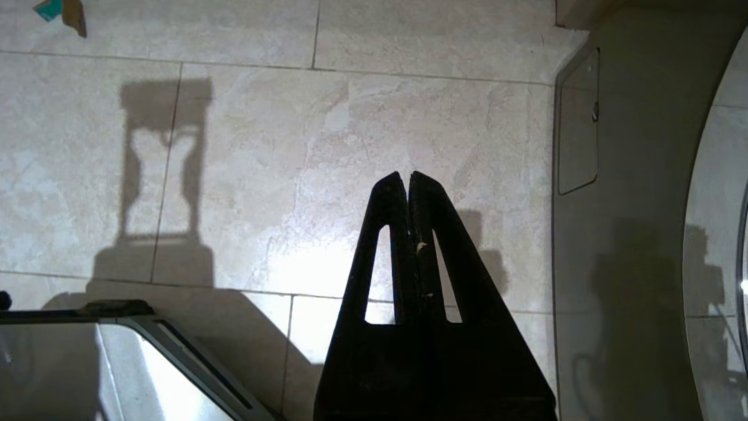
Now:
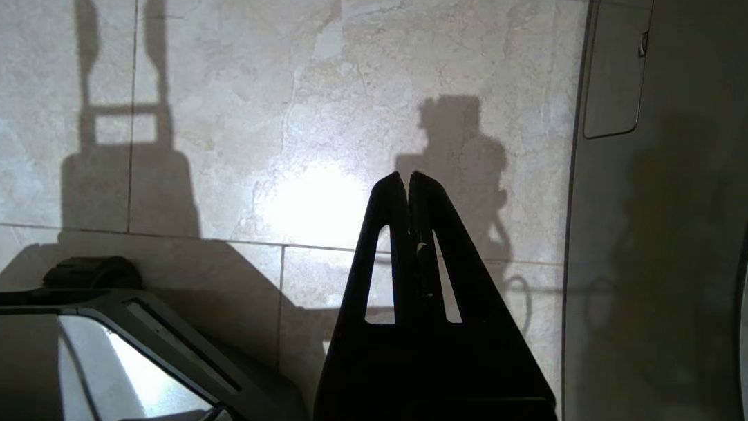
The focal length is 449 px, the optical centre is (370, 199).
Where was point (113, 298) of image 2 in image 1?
[145, 317]
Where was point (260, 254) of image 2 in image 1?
[271, 303]
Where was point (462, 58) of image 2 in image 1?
[450, 131]
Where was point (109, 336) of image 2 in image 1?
[141, 343]
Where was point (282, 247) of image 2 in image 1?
[291, 297]
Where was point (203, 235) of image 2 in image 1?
[219, 285]
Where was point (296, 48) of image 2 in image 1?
[309, 123]
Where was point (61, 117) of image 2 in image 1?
[103, 179]
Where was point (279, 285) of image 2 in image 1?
[287, 332]
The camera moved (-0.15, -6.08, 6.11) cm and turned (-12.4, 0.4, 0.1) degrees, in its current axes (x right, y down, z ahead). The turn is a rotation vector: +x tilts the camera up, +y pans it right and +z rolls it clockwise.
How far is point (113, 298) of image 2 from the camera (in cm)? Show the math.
Same point in image 1: (145, 317)
Lens distortion: small
With the camera's turn undone = (145, 317) rotated by (12.4, -0.4, -0.1) degrees = (149, 218)
Parallax in y = 218 - 298 = -80 px
Pixels from centre = 218 - 199 = 19 px
Depth = (focal length * move down - pixels from centre * move ahead) / parallax = (449 * (-6.08) - 19 * 6.11) / (-80) = (-2729.92 - 116.09) / (-80) = -2846.01 / (-80) = 35.6 cm
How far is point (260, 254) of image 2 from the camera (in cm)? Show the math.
Same point in image 1: (271, 303)
Lens distortion: small
With the camera's turn undone = (271, 303) rotated by (12.4, -0.4, -0.1) degrees = (270, 204)
Parallax in y = 204 - 254 = -50 px
Pixels from centre = 204 - 199 = 5 px
Depth = (focal length * move down - pixels from centre * move ahead) / parallax = (449 * (-6.08) - 5 * 6.11) / (-50) = (-2729.92 - 30.55) / (-50) = -2760.47 / (-50) = 55.2 cm
